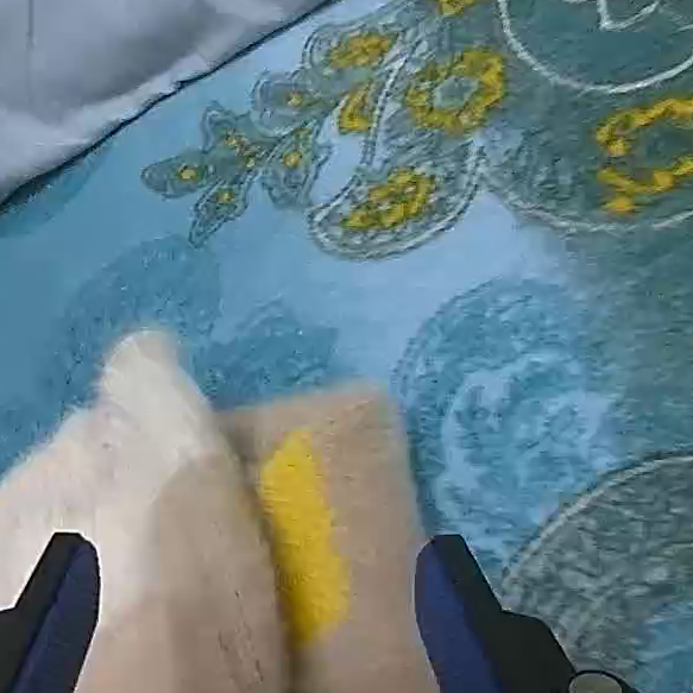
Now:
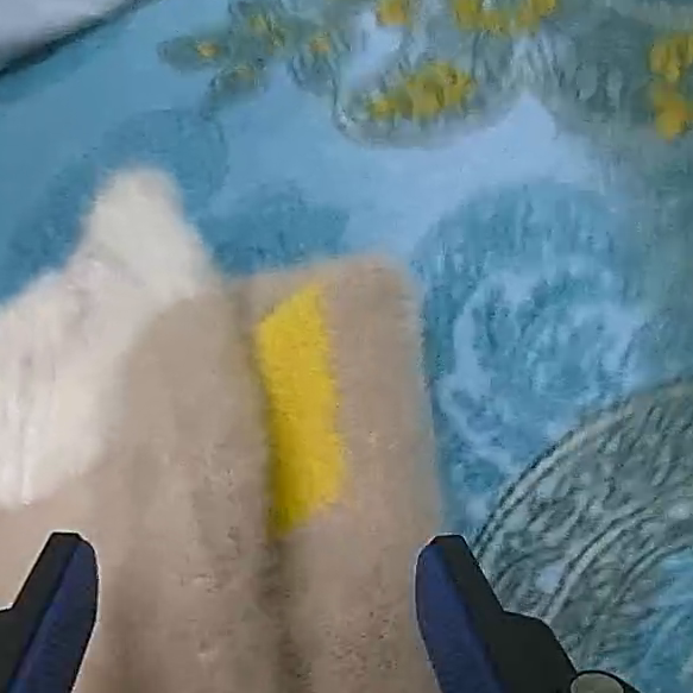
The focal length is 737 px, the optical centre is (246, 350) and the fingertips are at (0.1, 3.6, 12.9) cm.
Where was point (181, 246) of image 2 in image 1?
[185, 401]
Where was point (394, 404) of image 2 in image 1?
[386, 523]
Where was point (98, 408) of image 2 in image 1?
[134, 548]
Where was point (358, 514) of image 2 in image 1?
[363, 627]
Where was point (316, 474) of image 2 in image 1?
[324, 596]
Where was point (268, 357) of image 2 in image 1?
[272, 496]
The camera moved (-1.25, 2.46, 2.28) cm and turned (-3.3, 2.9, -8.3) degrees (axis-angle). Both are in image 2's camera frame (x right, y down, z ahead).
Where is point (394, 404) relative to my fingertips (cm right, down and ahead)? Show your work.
Same point in image 1: (386, 523)
Lens distortion: small
Without the rotation = (386, 523) rotated by (3.3, -2.9, 8.3) degrees = (324, 493)
Shift in y = 493 - 404 = 89 px
Pixels from centre = 493 - 350 = 143 px
Depth = (focal length × move down - pixels from centre × move ahead) / shift = (737 × 2.46 - 143 × 2.28) / 89 = (1813.02 - 326.04) / 89 = 1486.98 / 89 = 16.7 cm
Right of the camera = (x - centre x) × depth / focal length = (394 - 246) × 16.7 / 737 = 3.4 cm
Down from the camera = (y - centre y) × depth / focal length = (404 - 350) × 16.7 / 737 = 1.2 cm
Offset = (right, down, depth) - fingertips = (3.4, 1.2, 16.7) - (0.1, 3.6, 12.9) = (3.3, -2.4, 3.8) cm
If I closed now, would that point be between the fingertips? no
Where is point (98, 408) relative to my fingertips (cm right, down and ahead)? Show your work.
Same point in image 1: (134, 548)
Lens distortion: too large to triangulate
Estimated depth ≈ 19.0 cm
Right of the camera = (x - centre x) × depth / focal length = (98 - 246) × 19.0 / 737 = -3.8 cm
Down from the camera = (y - centre y) × depth / focal length = (408 - 350) × 19.0 / 737 = 1.5 cm
Offset = (right, down, depth) - fingertips = (-3.8, 1.5, 19.0) - (0.1, 3.6, 12.9) = (-3.9, -2.1, 6.1) cm
If I closed now, would that point be between the fingertips? no
